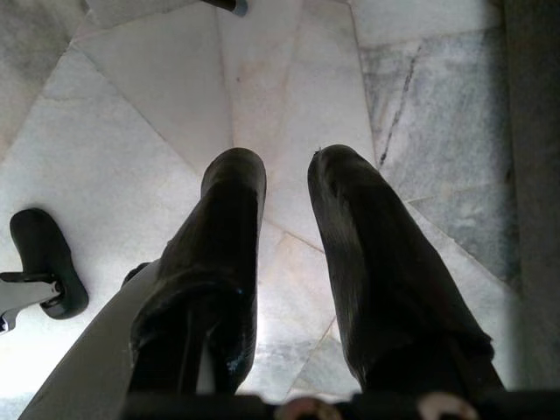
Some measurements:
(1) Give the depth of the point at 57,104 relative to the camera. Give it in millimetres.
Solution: It's roughly 582 millimetres from the lens.
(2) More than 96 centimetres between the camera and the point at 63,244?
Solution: no
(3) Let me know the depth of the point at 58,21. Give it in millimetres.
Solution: Close to 574 millimetres.
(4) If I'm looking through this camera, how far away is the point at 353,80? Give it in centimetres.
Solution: Close to 63.5 centimetres.
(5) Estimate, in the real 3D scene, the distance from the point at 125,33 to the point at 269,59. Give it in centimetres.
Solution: About 24.5 centimetres.
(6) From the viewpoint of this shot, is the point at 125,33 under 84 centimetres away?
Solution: yes
